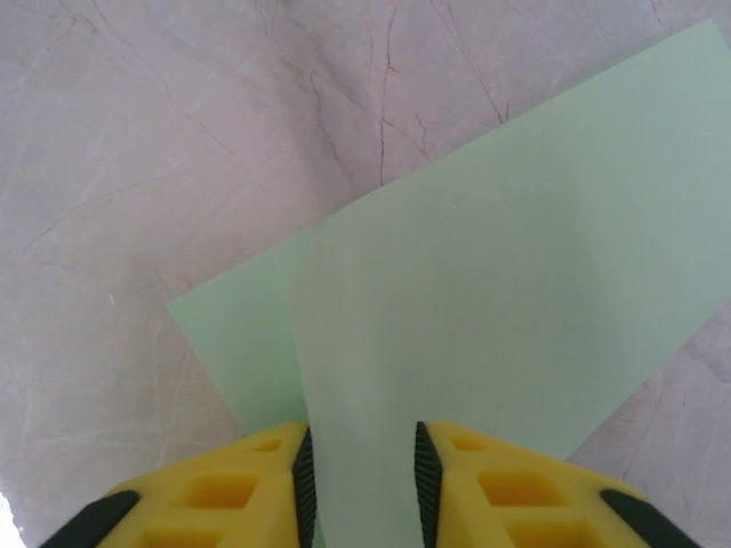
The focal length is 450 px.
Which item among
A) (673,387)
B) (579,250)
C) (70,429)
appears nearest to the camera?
(70,429)

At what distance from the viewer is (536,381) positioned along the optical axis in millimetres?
132

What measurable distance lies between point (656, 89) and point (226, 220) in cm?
14.7

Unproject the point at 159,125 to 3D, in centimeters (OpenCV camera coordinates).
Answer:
(-4.5, -3.4, 10.0)

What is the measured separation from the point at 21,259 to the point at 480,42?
0.129 meters

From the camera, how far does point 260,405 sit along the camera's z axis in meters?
0.107

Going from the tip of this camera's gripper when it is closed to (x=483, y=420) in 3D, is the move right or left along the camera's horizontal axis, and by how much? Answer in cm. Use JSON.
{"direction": "right", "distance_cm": 3.3}

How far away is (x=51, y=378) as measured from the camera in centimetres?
9.2

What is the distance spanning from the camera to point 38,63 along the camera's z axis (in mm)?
92

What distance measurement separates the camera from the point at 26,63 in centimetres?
9.1

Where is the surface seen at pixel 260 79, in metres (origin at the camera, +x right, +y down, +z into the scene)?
(-0.024, -0.047, 0.108)

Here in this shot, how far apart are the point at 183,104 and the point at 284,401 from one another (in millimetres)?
73

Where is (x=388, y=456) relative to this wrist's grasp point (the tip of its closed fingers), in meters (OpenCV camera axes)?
(0.006, 0.011, 0.022)

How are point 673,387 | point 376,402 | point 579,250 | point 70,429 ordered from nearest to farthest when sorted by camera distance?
point 70,429 < point 376,402 < point 579,250 < point 673,387

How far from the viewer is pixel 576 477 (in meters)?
0.066

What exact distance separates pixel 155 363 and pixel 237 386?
19mm

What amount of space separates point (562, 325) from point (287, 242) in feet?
0.282

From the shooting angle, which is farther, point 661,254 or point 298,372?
point 661,254

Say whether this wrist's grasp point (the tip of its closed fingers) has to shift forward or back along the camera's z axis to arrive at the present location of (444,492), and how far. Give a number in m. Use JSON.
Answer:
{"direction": "back", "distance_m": 0.025}

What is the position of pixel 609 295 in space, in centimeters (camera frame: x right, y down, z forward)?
(7.9, 0.6, 14.1)

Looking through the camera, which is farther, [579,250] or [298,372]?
[579,250]

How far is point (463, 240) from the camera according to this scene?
12.4cm

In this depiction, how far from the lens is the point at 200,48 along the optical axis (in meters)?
0.103

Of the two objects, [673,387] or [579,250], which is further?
[673,387]

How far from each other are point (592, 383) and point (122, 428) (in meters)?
0.131

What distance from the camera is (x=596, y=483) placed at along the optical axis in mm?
64

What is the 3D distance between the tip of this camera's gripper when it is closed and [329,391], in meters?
0.021
